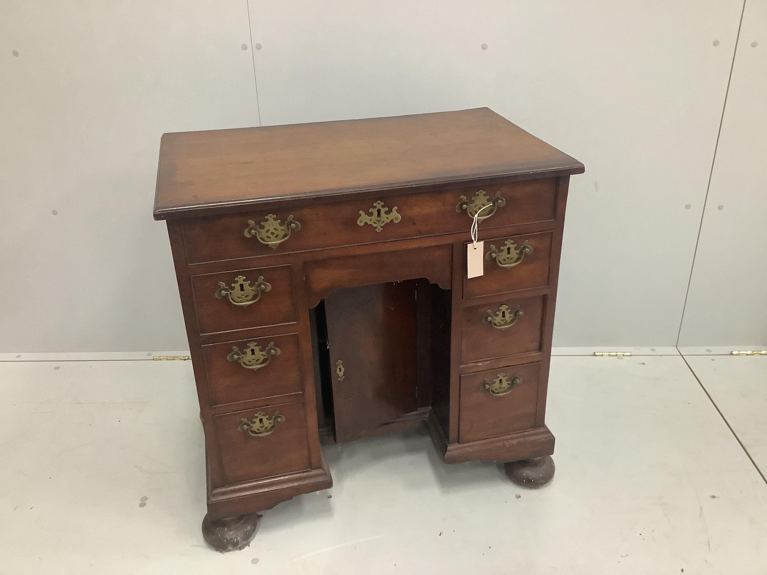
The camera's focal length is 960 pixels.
Q: Would you say the left pedestal drawer stack located at (252, 373) is wider than 0.45 m? Write 1 for yes and 0 for no.
A: 0
Q: What's the depth of the right pedestal drawer stack located at (503, 337) in this frame?
A: It's roughly 1.96 m from the lens.
Q: Length of the right pedestal drawer stack located at (503, 337) (longest side)?
A: I'd say 0.42 m.
Q: Is the mahogany kneehole desk small enough across to fit a 1.5 m opening? Write 1 for yes and 0 for no.
A: 1
Q: Estimate the distance from the camera to the mahogany kneehole desk.
A: Roughly 1.98 m.
Q: Calculate the distance from the left pedestal drawer stack located at (252, 373) to the mahogany kneehole desk located at (363, 295).
A: The distance is about 0.29 m.
Q: How long would the long frieze drawer located at (366, 221) be if I held it up to a ruler?
A: around 0.69 m
Q: how far away is the bun foot located at (230, 532) from the camera in this shot
A: Looks like 1.97 m.
